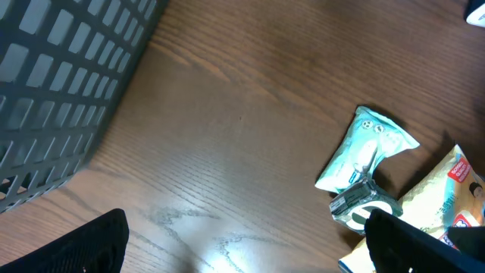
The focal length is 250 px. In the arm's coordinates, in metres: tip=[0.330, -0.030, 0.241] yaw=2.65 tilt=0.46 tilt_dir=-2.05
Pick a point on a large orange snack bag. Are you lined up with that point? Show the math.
Large orange snack bag: at (443, 202)
Going straight down, the gripper lands at: (243, 162)
Offset right in the picture ≈ 0.239 m
Offset up in the picture ≈ -0.039 m
Picture right, in the arm's axes = (cos(yaw), sin(yaw)) = (cos(2.65), sin(2.65)) = (-0.882, 0.472)
Picture up, in the arm's axes = (-sin(yaw), cos(yaw)) = (-0.472, -0.882)
Move = offset right × picture right + offset up × picture up = 0.239 × (-0.882, 0.472) + (-0.039) × (-0.472, -0.882) = (-0.192, 0.147) m
Goal = tip + move = (0.330, -0.030) + (-0.192, 0.147) = (0.138, 0.117) m
Distance to move = √((-0.192)² + 0.147²) = 0.242 m
Lined up (within 0.02 m)? 0.242 ≥ 0.02, so no
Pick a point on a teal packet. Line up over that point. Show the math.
Teal packet: at (376, 139)
Going straight down, the gripper lands at: (243, 162)
Offset right in the picture ≈ 0.168 m
Offset up in the picture ≈ 0.034 m
Picture right, in the arm's axes = (cos(yaw), sin(yaw)) = (cos(2.65), sin(2.65)) = (-0.882, 0.472)
Picture up, in the arm's axes = (-sin(yaw), cos(yaw)) = (-0.472, -0.882)
Move = offset right × picture right + offset up × picture up = 0.168 × (-0.882, 0.472) + 0.034 × (-0.472, -0.882) = (-0.164, 0.049) m
Goal = tip + move = (0.330, -0.030) + (-0.164, 0.049) = (0.166, 0.019) m
Distance to move = √((-0.164)² + 0.049²) = 0.171 m
Lined up already (within 0.02 m)? 0.171 ≥ 0.02, so no
